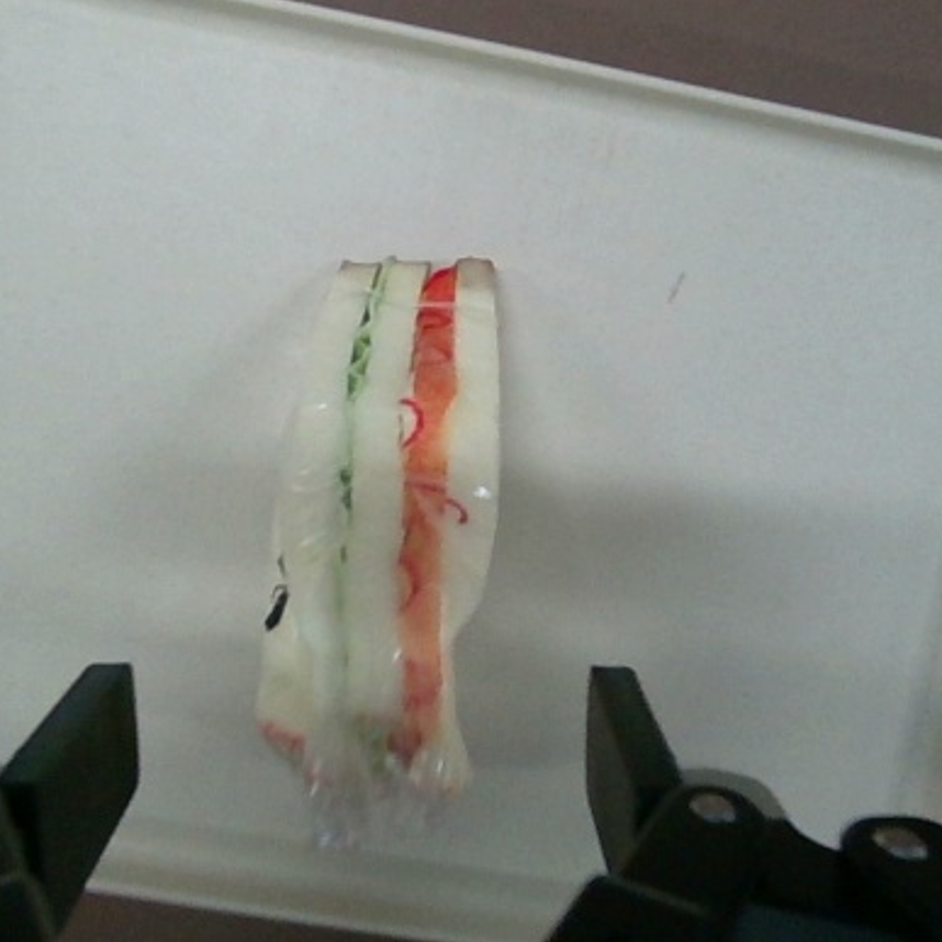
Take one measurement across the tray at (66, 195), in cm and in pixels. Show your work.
Real size ~ 27.0 cm
Edges: (274, 916), (455, 38)
Apparent size = sqrt((455 - 274)**2 + (916 - 38)**2) = 896 px
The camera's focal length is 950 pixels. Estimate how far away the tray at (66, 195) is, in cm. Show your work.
Depth = focal length * real size / apparent size = 950 * 27.0 / 896 = 28.6 cm
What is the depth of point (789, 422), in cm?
28.4
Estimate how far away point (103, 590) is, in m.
0.279
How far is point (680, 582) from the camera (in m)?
0.286
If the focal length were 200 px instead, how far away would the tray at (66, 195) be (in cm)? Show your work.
Depth = focal length * real size / apparent size = 200 * 27.0 / 896 = 6.0 cm
